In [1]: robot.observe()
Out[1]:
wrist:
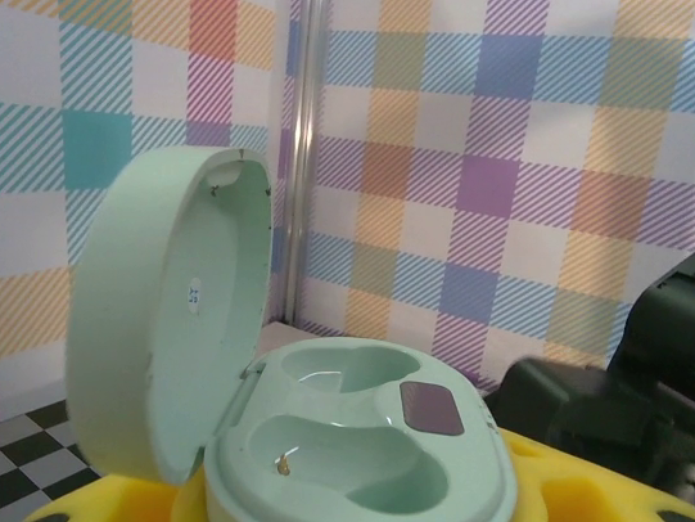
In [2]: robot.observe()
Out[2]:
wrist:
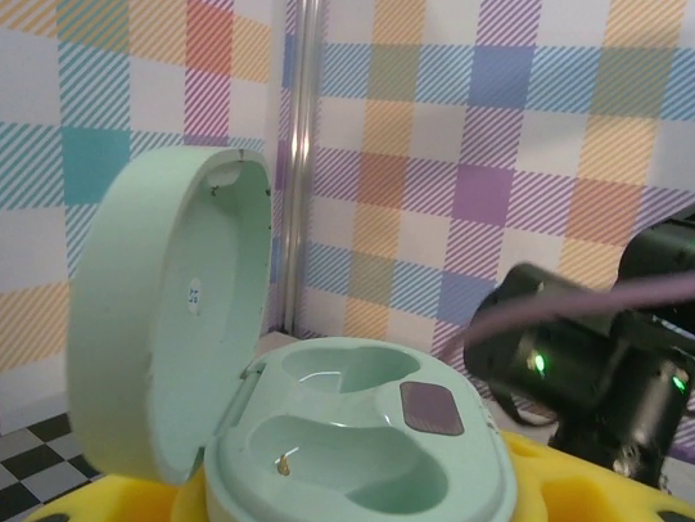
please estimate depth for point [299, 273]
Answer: About 97.4 cm.
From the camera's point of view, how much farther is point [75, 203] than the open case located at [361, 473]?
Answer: About 52.6 cm.
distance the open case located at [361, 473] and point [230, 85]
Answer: About 78.6 cm.
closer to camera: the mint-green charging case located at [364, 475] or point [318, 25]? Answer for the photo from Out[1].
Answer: The mint-green charging case located at [364, 475].
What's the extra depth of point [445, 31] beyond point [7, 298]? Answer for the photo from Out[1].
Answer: About 24.3 cm.
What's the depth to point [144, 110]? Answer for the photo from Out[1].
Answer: About 63.7 cm.
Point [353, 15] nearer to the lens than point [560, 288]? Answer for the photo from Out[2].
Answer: No.
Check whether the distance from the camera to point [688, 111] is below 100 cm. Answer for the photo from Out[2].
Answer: Yes.
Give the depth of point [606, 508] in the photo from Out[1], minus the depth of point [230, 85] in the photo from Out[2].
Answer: -70.7 cm.
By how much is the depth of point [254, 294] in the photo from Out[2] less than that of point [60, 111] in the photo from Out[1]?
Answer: 45.1 cm.
